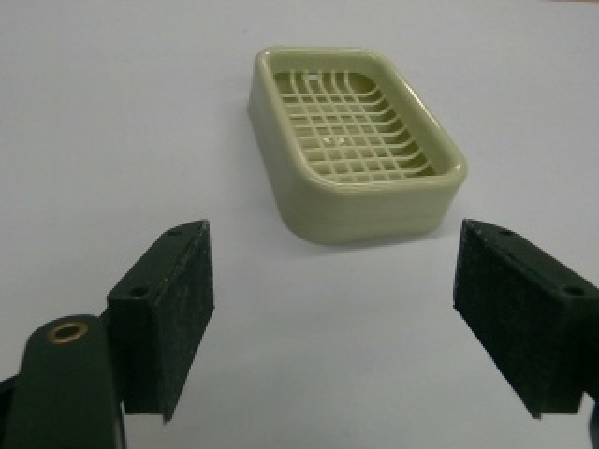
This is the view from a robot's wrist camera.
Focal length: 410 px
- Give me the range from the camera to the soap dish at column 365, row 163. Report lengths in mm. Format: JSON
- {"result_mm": 200}
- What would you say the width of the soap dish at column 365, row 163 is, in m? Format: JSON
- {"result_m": 0.096}
